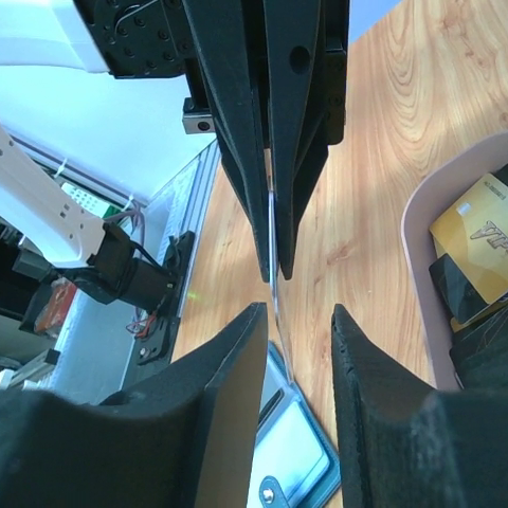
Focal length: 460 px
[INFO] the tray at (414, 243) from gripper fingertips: 0.17 metres
